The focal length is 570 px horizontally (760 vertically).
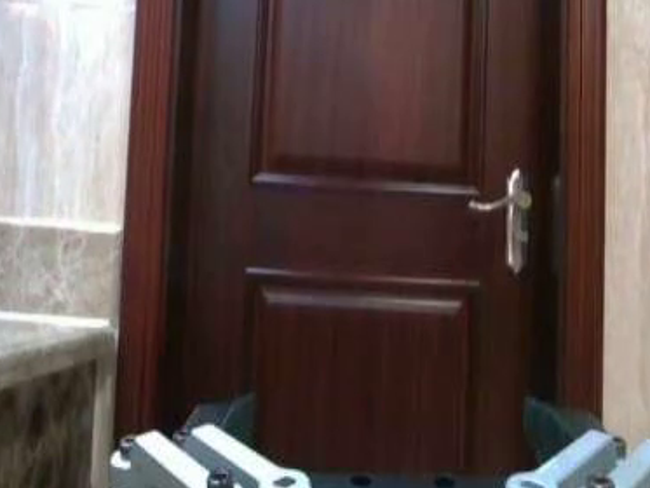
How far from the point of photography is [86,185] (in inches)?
39.45

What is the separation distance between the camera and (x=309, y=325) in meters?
1.088

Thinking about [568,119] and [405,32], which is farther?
[405,32]

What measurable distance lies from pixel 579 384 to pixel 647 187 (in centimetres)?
29.8

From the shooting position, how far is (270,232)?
109.4 cm

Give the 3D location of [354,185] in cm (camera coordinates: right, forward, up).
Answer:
(6.0, 109.6, 8.7)

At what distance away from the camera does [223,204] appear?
1097mm

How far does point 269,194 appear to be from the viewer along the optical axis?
1097 mm

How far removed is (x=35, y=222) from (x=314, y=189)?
487 millimetres

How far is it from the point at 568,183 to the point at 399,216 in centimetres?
31.3

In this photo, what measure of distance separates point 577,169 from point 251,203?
603mm

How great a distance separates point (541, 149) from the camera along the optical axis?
3.524 ft

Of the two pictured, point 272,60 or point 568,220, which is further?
point 272,60

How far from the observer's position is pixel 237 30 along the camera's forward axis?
3.642 ft

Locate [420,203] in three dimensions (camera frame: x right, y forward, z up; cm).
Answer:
(18.9, 109.3, 6.1)

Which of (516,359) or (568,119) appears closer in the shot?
(568,119)

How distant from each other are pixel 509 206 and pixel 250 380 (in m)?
0.560

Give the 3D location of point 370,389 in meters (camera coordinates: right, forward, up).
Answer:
(0.089, 1.082, -0.207)

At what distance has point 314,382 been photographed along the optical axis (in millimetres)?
1084

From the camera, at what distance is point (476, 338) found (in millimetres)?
1082

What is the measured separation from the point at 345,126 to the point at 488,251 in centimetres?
33.5
